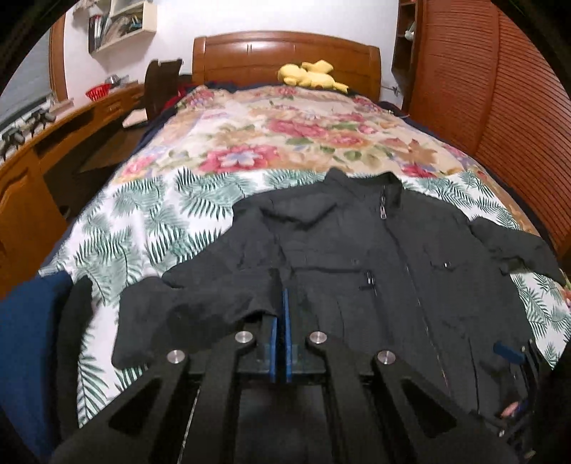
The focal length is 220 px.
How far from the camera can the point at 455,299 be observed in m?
0.245

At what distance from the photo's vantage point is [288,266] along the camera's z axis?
275 millimetres

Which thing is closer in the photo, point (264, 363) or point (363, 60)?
point (264, 363)

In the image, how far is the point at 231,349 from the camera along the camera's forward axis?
7.0 cm

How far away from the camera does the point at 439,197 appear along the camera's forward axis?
46.4cm

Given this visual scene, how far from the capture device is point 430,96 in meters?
0.962

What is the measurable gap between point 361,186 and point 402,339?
31.0cm

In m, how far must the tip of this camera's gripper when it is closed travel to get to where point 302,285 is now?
0.136

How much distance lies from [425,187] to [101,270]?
0.746m

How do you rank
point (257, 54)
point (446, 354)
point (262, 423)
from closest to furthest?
point (262, 423) → point (446, 354) → point (257, 54)

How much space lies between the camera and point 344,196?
0.393 meters

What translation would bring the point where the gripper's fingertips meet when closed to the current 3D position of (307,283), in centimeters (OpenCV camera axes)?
(2.9, 2.2, 13.6)

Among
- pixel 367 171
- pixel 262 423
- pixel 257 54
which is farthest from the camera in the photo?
pixel 257 54

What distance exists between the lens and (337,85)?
3.999 feet

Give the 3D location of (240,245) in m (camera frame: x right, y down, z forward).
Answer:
(-0.053, 0.010, 0.267)

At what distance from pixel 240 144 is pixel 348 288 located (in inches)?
20.92

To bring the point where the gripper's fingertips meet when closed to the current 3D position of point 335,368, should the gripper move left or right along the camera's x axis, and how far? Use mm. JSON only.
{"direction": "right", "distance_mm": 17}

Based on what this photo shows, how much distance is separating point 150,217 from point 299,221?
26.7 cm

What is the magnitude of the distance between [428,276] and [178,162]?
62.8cm

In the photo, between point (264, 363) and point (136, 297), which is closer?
point (264, 363)

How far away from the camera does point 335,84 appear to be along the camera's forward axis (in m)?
1.221

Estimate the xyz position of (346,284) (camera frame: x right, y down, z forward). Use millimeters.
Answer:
(83, 62, 275)

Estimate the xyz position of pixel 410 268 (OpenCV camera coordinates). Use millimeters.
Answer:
(191, 47, 290)

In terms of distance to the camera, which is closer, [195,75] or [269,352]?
[269,352]

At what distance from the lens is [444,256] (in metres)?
0.303

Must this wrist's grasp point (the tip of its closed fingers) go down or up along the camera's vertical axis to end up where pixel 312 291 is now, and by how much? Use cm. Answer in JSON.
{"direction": "down", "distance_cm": 3.1}

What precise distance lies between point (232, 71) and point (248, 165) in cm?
129.1
